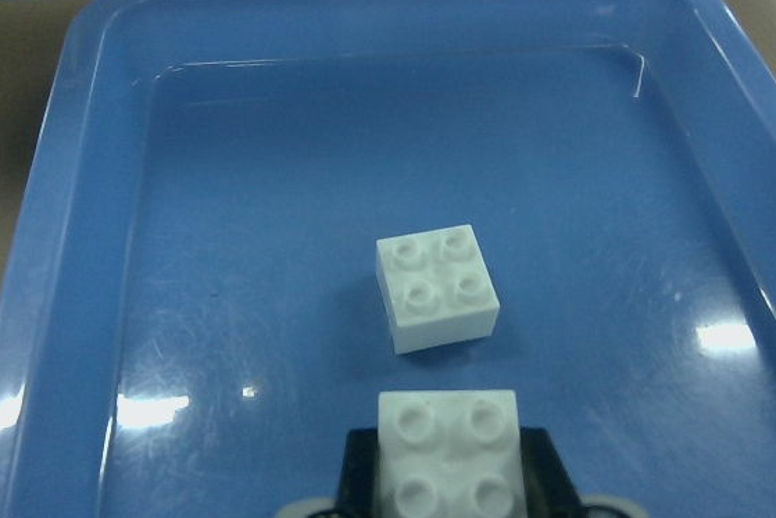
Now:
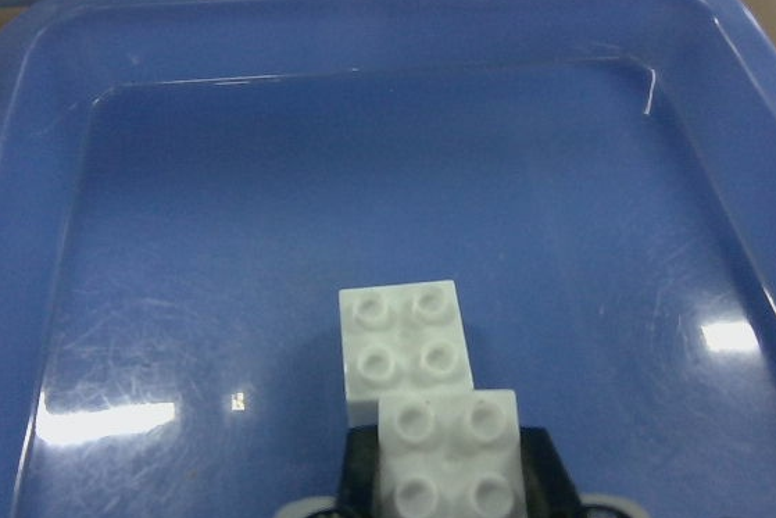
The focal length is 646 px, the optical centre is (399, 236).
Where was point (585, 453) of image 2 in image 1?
[581, 368]
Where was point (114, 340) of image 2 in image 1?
[185, 276]
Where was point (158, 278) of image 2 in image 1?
[220, 227]
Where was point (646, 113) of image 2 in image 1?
[635, 96]
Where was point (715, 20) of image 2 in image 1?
[698, 15]
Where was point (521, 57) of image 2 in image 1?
[526, 45]
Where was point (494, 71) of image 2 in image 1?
[503, 57]
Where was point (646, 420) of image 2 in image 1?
[632, 343]
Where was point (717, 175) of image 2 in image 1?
[695, 147]
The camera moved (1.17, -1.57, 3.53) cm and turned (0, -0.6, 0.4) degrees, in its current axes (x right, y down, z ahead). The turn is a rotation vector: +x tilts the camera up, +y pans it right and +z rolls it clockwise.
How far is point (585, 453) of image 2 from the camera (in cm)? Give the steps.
In image 1: (581, 368)
Lens distortion: small
Corrected for the turn = (581, 368) rotated by (0, 0.6, -0.4) degrees = (589, 367)
Disparity in y = 367 - 453 = -86 px
Pixels from centre = 367 - 236 = 131 px
Depth = (focal length · move down - pixels from centre · move ahead) / disparity = (646 · (-1.57) - 131 · 3.53) / (-86) = (-1014.22 - 462.43) / (-86) = -1476.65 / (-86) = 17.2 cm
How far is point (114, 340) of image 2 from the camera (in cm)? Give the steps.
In image 1: (185, 276)
Lens distortion: small
Corrected for the turn = (185, 276) rotated by (0, 0.6, -0.4) degrees = (193, 277)
Disparity in x = 193 - 114 = 79 px
Pixels from centre = 193 - 399 = -206 px
Depth = (focal length · move right - pixels from centre · move ahead) / disparity = (646 · 1.17 - (-206) · 3.53) / 79 = (755.82 - (-727.18)) / 79 = 1483 / 79 = 18.8 cm
